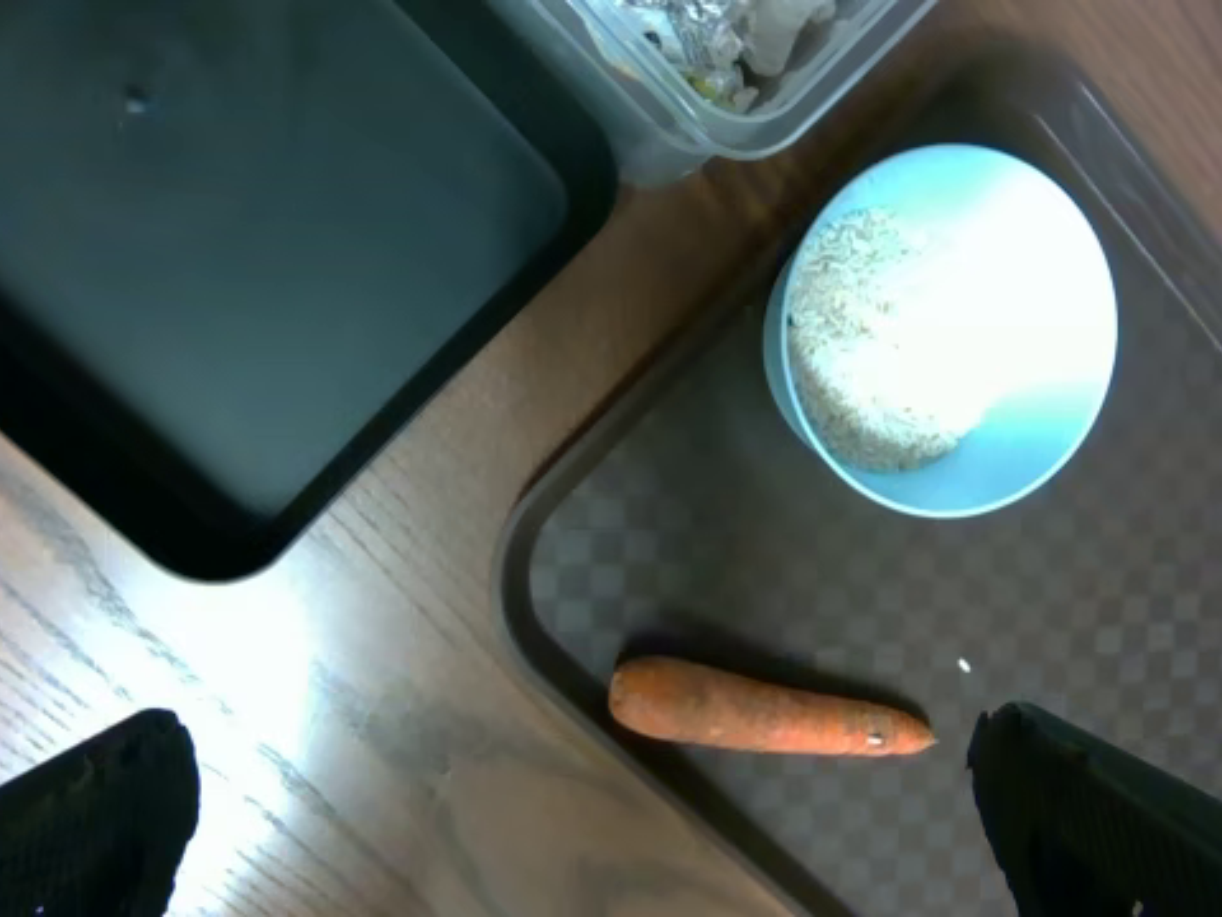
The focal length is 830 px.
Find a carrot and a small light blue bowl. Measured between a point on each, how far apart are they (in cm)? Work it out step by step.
Carrot: pixel (762, 709), depth ≈ 29.0 cm
Small light blue bowl: pixel (943, 322), depth ≈ 30.3 cm
Gap across the image ≈ 15.4 cm
Depth gap = 30.3 − 29.0 = 1.3 cm
Distance = √(gap across the image² + depth gap²) = √(15.4² + 1.3²) = 15.5 cm
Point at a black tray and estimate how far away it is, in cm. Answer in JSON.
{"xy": [141, 230], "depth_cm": 26.6}
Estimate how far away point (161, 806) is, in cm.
8.9
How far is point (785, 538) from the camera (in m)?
0.311
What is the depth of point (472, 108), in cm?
27.9
